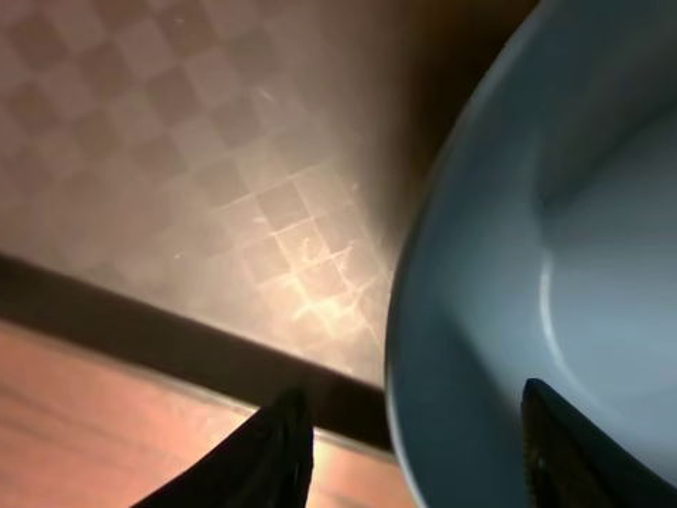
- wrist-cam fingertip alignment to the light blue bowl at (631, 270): 0.068m right, then 0.009m up
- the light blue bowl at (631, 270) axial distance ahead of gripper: 0.052m
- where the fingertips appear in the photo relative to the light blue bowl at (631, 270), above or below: below
